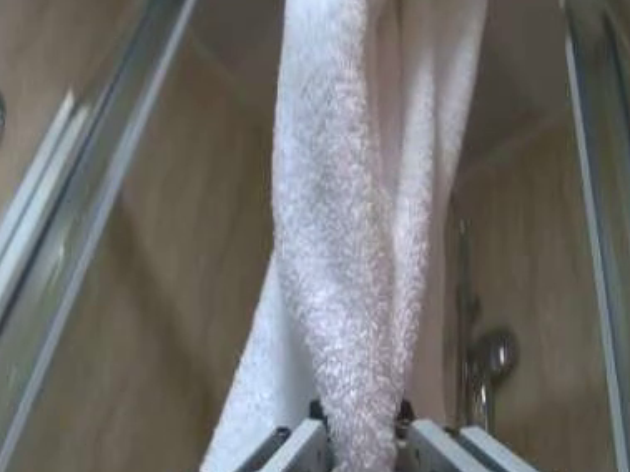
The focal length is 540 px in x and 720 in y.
> What is the direct line distance between the point at (37, 10) and the point at (183, 464)?
Options: 734 mm | 1607 mm
734 mm
> dist the point at (544, 205) to the point at (60, 466)?
Options: 523 mm | 258 mm | 1062 mm
1062 mm
> Estimate the camera's range to the point at (567, 175).
Options: 636 mm | 1220 mm
1220 mm
> Compare the depth of the point at (60, 466) and the point at (37, 10); which is closer to the camera?
Options: the point at (37, 10) | the point at (60, 466)
the point at (60, 466)
> How far back from the lens is the point at (195, 461)?
Options: 1080 mm | 633 mm | 1844 mm | 3147 mm
1080 mm
> How far would I have to move to get from the point at (567, 175) to the point at (567, 191) in a straight line?
Options: 32 mm | 17 mm
32 mm
